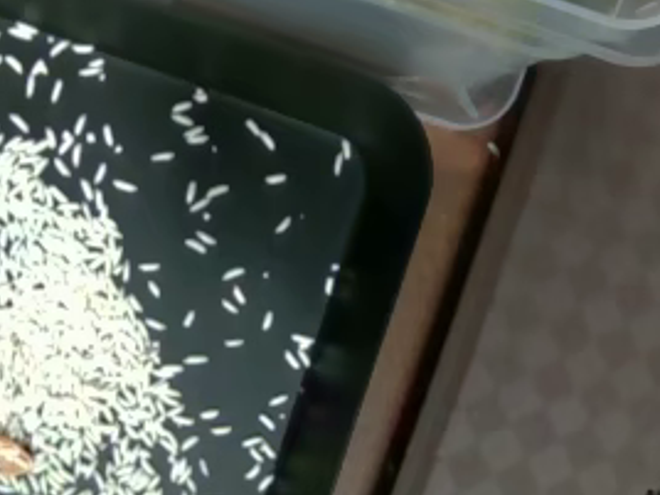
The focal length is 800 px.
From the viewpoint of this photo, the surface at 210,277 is 24.5 cm away.
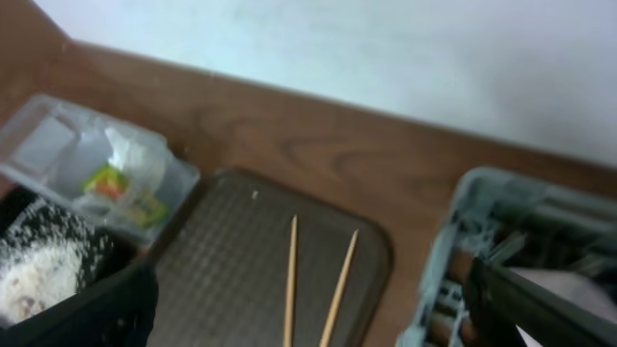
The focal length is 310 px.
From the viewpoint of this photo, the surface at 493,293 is 8.2 cm away.
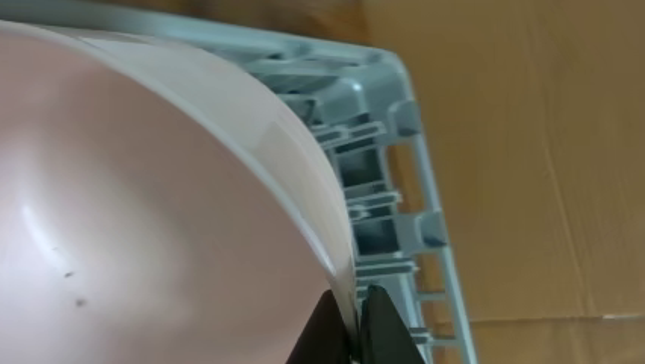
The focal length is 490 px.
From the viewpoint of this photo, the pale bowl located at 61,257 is 13.3 cm away.
